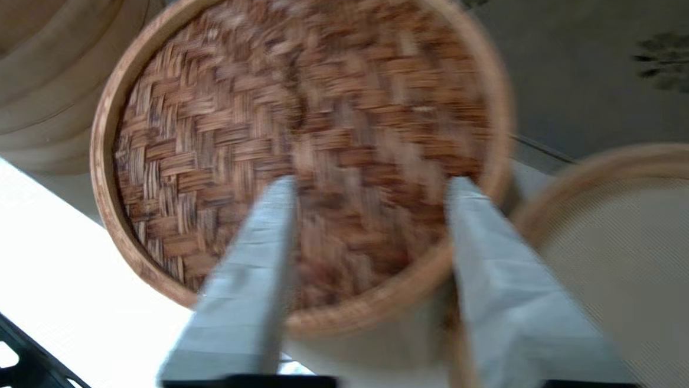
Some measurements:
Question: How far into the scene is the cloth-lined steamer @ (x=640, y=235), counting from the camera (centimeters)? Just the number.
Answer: 27.3

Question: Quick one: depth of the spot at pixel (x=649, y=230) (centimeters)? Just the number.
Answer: 27.3

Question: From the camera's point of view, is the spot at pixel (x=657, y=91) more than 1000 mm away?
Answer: No.

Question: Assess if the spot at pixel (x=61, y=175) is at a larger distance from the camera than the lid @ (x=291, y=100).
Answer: Yes.

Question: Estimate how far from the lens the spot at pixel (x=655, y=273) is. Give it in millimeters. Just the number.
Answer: 264

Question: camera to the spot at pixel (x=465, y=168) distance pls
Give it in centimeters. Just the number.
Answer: 23.2

